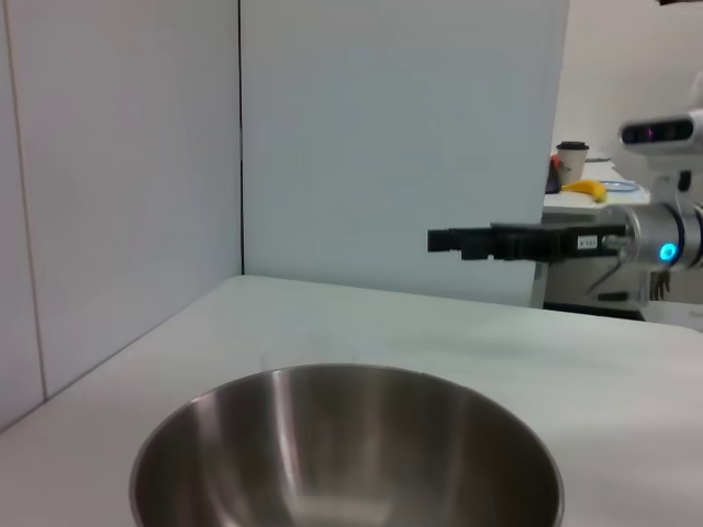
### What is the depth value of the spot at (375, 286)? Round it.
Maybe 35 in.

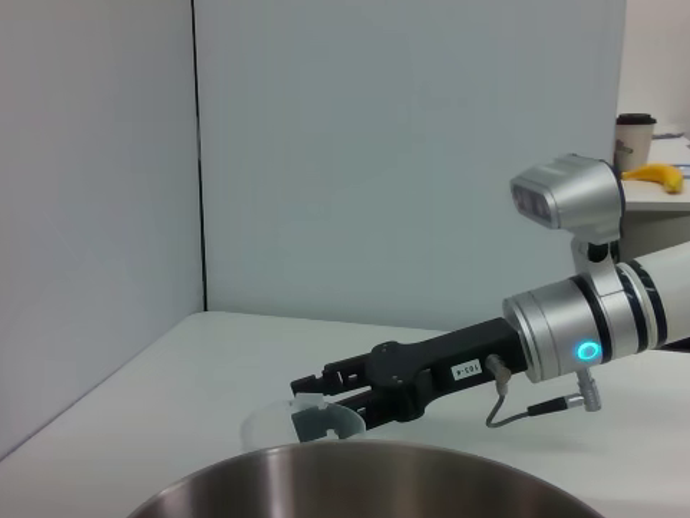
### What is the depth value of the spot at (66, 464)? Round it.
Maybe 24 in.

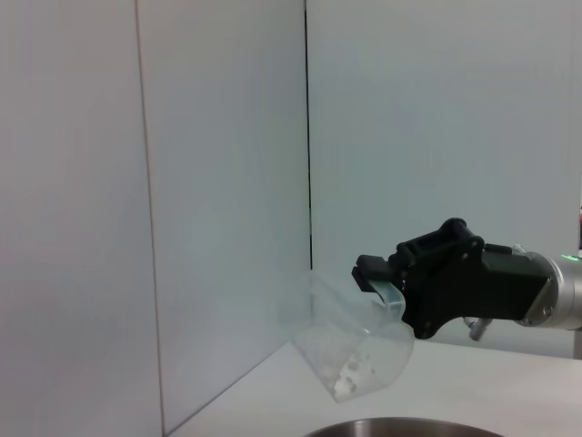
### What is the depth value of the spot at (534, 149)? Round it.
Maybe 30 in.

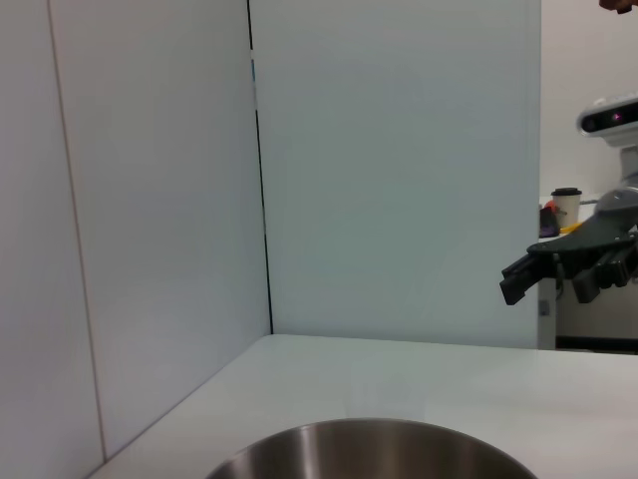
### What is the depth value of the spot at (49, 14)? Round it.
Maybe 20 in.

